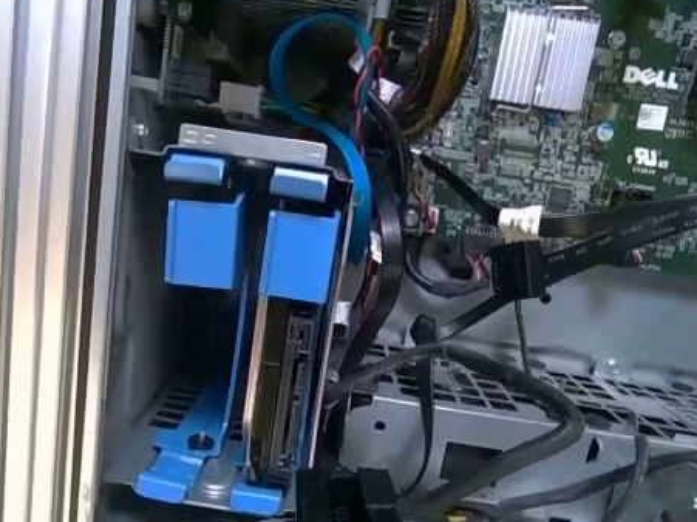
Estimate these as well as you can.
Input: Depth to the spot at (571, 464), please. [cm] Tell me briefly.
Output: The depth is 25.6 centimeters.
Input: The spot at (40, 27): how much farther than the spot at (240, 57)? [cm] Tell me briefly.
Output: About 8.1 centimeters further away.
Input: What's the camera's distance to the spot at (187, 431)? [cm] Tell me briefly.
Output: It's roughly 23.3 centimeters from the lens.
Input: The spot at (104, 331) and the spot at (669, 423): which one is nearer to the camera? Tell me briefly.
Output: The spot at (104, 331), I think.
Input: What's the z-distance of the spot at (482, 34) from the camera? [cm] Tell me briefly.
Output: 30.8 centimeters from the camera.
